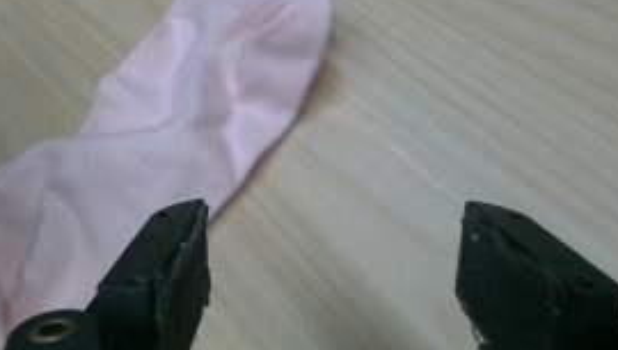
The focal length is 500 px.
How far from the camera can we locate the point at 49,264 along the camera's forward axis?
0.172m

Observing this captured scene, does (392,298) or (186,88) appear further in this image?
(186,88)

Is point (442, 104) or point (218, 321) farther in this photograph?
point (442, 104)

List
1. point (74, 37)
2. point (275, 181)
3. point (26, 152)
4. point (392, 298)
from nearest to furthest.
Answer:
point (392, 298)
point (275, 181)
point (26, 152)
point (74, 37)

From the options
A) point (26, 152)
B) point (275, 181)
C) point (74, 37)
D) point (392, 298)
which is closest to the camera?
point (392, 298)

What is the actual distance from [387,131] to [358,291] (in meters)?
0.059

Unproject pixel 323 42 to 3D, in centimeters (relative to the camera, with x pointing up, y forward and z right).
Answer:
(4.7, 18.2, 0.5)

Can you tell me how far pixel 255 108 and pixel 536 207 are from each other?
0.103 meters

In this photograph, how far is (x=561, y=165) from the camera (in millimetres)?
165

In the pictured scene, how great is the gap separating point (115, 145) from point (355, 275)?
0.106m

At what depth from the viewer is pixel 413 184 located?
0.169m

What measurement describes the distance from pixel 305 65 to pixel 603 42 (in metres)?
0.107

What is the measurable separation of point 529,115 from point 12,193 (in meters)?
0.194

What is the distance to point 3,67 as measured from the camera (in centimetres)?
21.9

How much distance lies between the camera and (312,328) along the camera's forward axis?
15.1 centimetres

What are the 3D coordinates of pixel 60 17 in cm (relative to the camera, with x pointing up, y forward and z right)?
(7.3, 22.8, -11.5)

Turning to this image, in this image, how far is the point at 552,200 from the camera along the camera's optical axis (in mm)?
161

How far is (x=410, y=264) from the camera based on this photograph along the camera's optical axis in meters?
0.157

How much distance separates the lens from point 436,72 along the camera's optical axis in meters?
0.188

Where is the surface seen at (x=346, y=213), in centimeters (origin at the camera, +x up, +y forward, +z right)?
(-1.3, 16.7, 1.2)

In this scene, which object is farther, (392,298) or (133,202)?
(133,202)

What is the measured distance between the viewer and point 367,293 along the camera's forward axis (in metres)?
0.154

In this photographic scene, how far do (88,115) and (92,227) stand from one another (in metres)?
0.051
